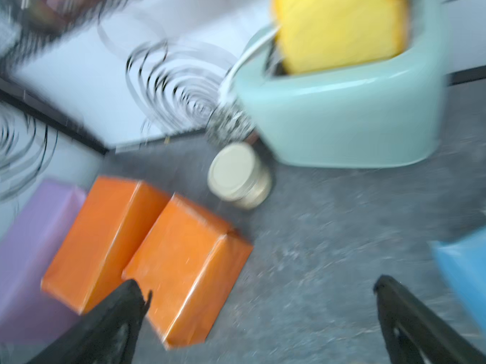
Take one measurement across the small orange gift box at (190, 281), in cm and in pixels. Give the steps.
True size ≈ 14.5 cm
Edge pixels: (138, 250), (224, 301)
Size in pixels = √((224 − 138)² + (301 − 250)²) = 100 px
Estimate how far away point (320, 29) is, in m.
0.217
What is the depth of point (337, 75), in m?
0.224
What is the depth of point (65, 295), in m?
0.344
